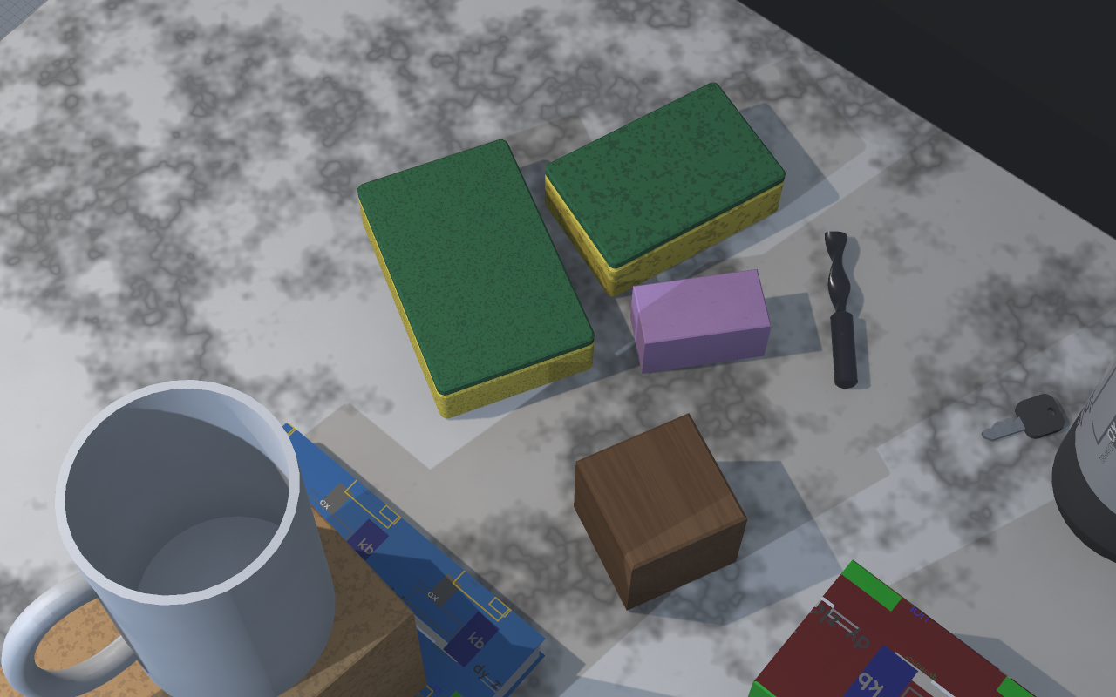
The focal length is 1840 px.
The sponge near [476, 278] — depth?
81.7 centimetres.
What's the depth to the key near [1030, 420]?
81.9 centimetres.
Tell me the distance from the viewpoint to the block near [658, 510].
74.5 centimetres.
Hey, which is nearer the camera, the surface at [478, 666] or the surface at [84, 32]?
The surface at [478, 666].
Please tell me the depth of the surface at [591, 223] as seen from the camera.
82.8 centimetres.
